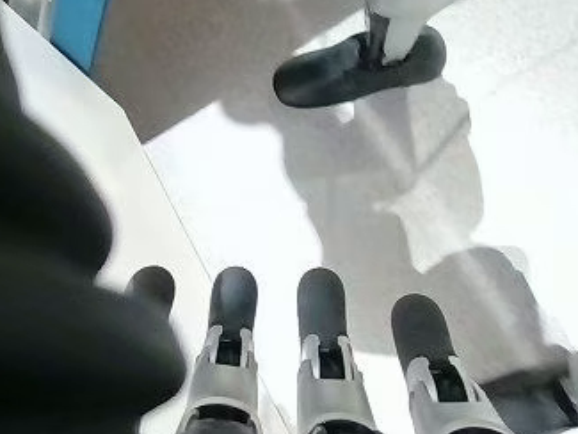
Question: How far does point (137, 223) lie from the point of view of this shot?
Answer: around 15.5 inches

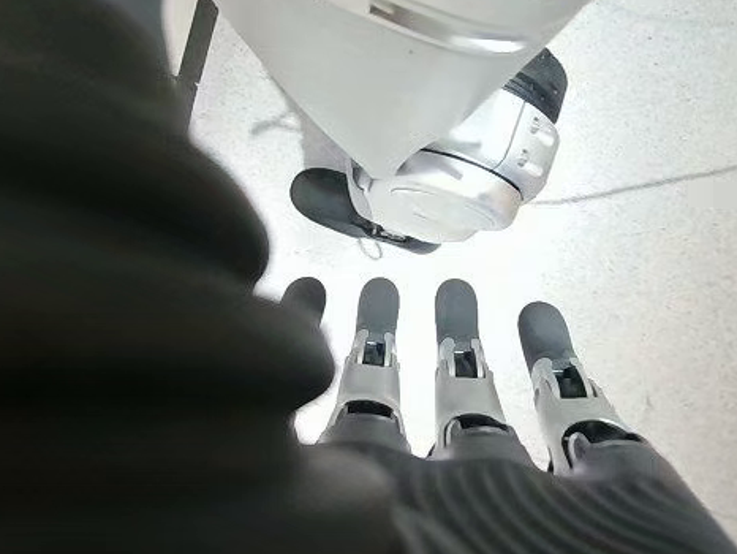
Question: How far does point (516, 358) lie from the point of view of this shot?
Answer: around 21.4 inches

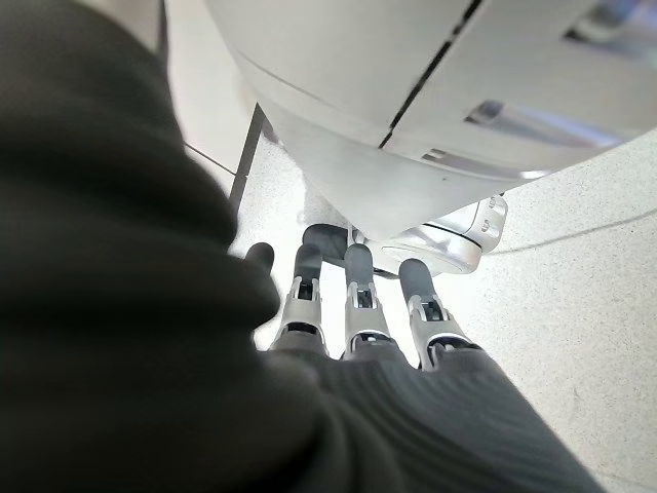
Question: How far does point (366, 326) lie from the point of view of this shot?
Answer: around 3.7 inches

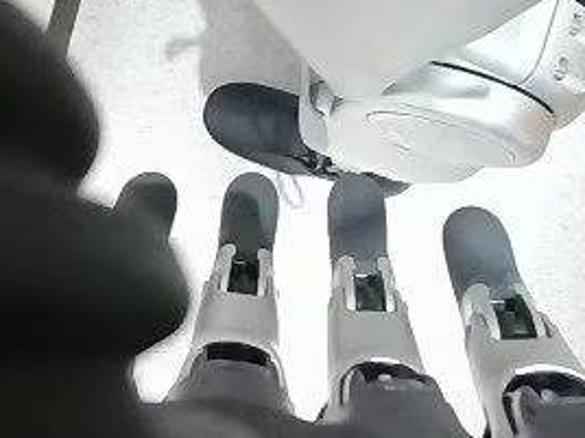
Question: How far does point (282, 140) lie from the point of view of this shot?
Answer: around 19.2 inches

